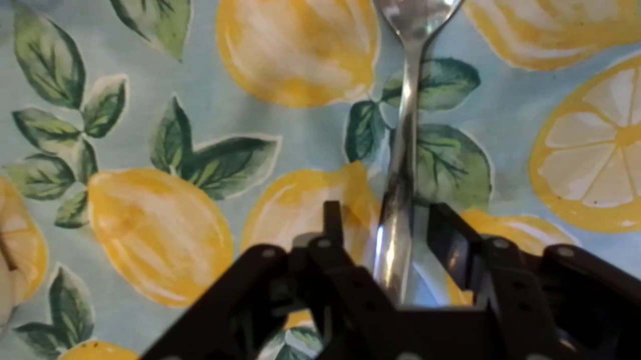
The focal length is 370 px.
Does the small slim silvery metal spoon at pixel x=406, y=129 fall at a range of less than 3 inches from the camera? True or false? False.
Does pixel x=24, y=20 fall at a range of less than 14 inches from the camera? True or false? True.
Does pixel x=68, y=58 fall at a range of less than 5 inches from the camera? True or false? False.
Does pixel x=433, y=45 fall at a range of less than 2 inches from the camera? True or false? False.
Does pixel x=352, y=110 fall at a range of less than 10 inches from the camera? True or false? True.
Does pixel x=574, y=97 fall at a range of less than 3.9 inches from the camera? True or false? False.
